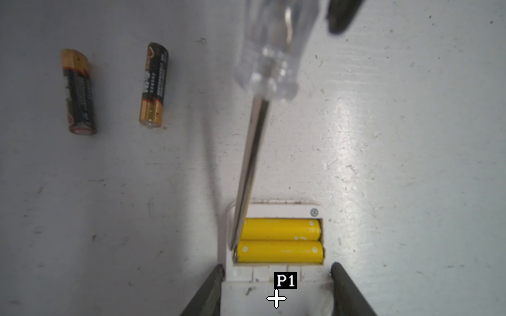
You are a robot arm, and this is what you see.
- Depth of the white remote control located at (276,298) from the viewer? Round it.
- 8 cm
